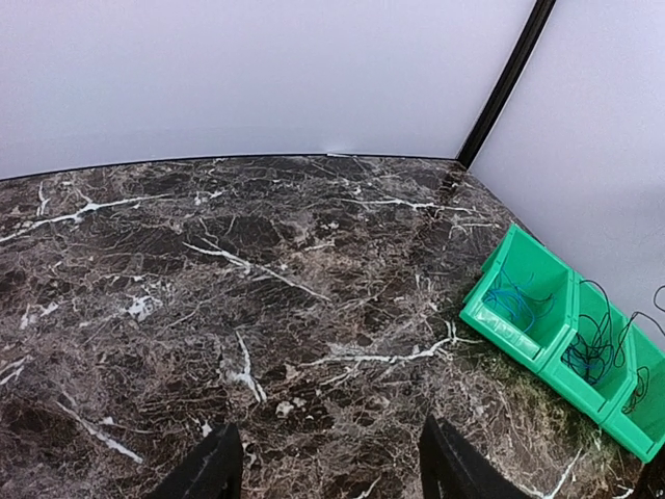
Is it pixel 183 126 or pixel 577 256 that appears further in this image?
pixel 577 256

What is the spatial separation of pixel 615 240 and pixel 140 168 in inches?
33.48

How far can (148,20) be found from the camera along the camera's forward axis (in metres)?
0.34

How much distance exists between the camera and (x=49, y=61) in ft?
1.01

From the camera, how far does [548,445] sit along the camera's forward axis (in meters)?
0.30

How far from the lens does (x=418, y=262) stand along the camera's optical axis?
46.4cm

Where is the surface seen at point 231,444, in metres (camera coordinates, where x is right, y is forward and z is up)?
(-0.024, 0.080, -0.049)

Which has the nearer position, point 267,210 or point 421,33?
point 267,210

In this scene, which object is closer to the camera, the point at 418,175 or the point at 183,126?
the point at 183,126

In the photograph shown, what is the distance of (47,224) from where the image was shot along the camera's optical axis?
1.059 feet

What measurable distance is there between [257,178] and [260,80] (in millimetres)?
149

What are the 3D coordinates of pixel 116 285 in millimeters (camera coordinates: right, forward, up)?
(-201, 305, -33)

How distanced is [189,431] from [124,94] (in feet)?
1.36

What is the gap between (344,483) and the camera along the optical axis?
9.42 inches

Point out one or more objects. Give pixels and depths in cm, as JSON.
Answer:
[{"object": "marble table", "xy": [259, 260], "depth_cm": 38.5}]

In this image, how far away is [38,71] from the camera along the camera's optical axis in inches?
12.06

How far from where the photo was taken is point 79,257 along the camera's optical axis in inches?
12.25

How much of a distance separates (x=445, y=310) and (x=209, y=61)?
1.472ft
